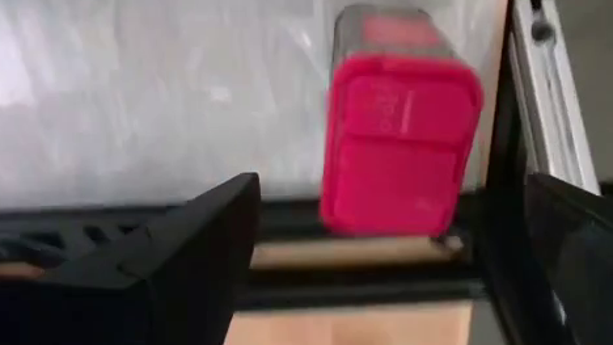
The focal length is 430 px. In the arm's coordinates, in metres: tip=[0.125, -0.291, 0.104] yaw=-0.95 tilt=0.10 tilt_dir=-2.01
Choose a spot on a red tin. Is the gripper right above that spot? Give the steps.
Red tin: pixel (397, 144)
Spot straight below the gripper: (383, 133)
Error right in the picture: about 0.005 m
Error up in the picture: about -0.005 m
Picture right, in the arm's axes = (cos(yaw), sin(yaw)) = (cos(-0.95), sin(-0.95)) = (0.582, -0.813)
Picture up, in the arm's axes = (-sin(yaw), cos(yaw)) = (0.813, 0.582)
Move = error right * picture right + error up * picture up = 0.005 * (0.582, -0.813) + (-0.005) * (0.813, 0.582) = (-0.001, -0.007) m
Goal = tip + move = (0.125, -0.291) + (-0.001, -0.007) = (0.124, -0.298) m
Distance to move = sqrt((-0.001)^2 + (-0.007)^2) = 0.007 m
Lined up (within 0.02 m)? 0.007 < 0.02, so yes
